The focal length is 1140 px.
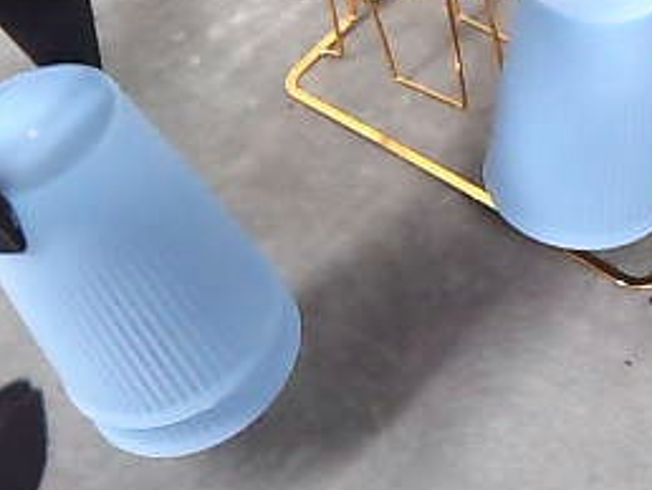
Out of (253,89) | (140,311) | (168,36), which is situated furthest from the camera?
(168,36)

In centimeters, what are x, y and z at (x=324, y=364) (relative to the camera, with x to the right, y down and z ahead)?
(0.0, 5.1, 49.2)

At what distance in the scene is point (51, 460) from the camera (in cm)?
49.3

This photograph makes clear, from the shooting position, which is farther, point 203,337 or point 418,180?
point 418,180

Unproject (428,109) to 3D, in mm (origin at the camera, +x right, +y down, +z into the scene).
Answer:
(51, -68, 567)

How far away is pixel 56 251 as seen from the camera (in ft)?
1.127

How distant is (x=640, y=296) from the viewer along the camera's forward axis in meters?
0.477

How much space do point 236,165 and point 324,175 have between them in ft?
0.152

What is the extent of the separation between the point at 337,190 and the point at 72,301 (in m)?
0.211

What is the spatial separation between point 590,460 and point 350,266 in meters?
0.142

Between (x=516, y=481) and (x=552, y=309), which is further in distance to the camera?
(x=552, y=309)

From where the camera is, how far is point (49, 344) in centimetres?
37.9

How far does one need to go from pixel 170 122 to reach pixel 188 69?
3.8 centimetres

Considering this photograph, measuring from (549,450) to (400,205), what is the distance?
14.2cm

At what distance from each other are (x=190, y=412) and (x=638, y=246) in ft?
0.695

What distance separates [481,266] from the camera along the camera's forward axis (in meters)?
0.505

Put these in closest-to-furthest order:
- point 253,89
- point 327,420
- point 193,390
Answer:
point 193,390
point 327,420
point 253,89

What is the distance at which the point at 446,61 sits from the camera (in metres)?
0.585

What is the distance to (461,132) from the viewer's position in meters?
0.554

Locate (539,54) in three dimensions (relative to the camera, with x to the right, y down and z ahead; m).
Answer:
(0.075, -0.067, 0.392)

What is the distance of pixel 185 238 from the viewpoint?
1.206 feet

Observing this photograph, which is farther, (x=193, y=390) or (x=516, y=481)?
(x=516, y=481)

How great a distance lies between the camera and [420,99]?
57.2cm
